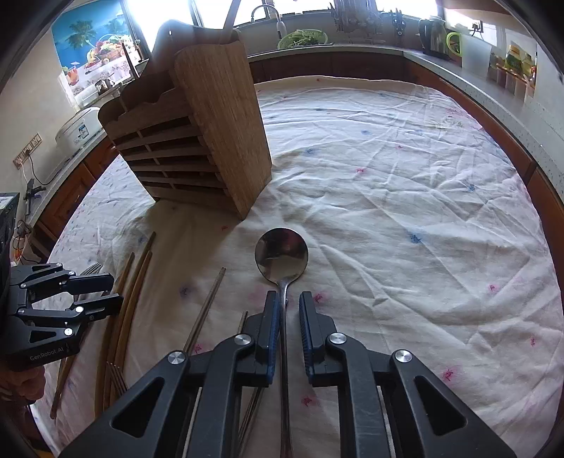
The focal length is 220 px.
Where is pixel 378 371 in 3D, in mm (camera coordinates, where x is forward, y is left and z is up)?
(65, -34, -48)

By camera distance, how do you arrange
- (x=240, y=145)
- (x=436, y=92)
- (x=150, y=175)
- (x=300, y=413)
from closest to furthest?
(x=300, y=413) < (x=240, y=145) < (x=150, y=175) < (x=436, y=92)

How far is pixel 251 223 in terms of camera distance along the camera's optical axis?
0.566 feet

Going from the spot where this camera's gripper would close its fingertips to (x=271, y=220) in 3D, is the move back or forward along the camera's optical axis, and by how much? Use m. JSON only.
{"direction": "forward", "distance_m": 0.041}

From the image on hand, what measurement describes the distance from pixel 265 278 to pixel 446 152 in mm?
236

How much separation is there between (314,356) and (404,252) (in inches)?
3.76

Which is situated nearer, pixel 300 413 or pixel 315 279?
pixel 300 413

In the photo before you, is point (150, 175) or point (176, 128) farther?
point (150, 175)

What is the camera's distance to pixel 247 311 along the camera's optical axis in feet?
0.426

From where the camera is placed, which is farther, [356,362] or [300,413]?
[300,413]

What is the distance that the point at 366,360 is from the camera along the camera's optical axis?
67 mm

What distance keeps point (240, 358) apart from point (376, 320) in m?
0.079

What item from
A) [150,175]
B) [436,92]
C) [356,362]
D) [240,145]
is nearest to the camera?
[356,362]

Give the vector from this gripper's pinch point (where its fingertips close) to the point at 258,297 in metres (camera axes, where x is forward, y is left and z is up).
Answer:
(0.006, 0.019, 0.001)

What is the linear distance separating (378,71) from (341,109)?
0.857 metres

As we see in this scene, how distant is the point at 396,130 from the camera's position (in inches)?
8.66

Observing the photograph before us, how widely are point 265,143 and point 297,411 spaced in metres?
0.200

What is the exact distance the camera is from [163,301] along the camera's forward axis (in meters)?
0.144

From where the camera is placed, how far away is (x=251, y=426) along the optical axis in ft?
0.286

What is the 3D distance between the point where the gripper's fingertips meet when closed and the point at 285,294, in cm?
0.5

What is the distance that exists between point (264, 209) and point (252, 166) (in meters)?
0.038

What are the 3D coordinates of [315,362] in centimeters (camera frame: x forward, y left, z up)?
(7.3, -1.1, -4.6)

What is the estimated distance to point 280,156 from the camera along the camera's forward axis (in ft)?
0.716

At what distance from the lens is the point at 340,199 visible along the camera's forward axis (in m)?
0.168

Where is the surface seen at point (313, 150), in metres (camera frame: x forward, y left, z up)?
(0.215, -0.028, 0.097)

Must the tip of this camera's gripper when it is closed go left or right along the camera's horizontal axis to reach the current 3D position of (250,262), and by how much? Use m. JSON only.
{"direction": "left", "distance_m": 0.027}

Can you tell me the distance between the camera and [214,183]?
151 millimetres
